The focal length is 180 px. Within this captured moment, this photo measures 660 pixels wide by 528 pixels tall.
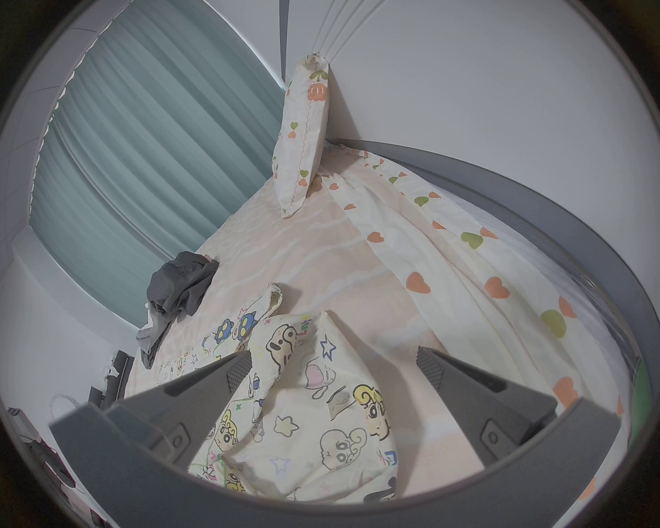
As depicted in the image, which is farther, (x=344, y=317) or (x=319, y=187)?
(x=319, y=187)

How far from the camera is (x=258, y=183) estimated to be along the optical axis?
1282mm

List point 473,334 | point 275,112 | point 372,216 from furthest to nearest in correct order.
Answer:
1. point 275,112
2. point 372,216
3. point 473,334

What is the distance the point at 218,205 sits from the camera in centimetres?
126.6

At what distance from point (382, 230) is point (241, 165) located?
54.15 inches

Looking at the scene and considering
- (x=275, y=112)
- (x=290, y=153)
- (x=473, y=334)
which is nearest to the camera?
(x=473, y=334)

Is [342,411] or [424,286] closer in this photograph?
[342,411]

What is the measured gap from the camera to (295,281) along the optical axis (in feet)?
0.838

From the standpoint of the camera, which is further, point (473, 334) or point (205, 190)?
point (205, 190)

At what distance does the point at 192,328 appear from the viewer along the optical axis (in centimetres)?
37.1

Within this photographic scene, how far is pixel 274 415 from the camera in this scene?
133mm

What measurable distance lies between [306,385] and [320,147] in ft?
1.570

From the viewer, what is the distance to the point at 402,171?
0.302 m

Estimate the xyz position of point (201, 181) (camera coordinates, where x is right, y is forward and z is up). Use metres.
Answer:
(-0.985, 1.110, 0.635)

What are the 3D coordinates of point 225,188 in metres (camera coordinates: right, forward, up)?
(-0.816, 1.207, 0.592)

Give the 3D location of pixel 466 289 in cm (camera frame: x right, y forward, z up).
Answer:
(11.2, 12.2, -2.1)

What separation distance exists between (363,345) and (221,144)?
4.957 feet

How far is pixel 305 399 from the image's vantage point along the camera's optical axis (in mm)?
135

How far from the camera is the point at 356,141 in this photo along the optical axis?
19.18 inches

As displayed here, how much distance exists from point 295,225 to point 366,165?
0.245 meters

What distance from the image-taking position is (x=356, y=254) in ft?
0.739

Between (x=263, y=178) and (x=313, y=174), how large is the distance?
1068 mm

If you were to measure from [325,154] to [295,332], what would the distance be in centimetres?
75.1
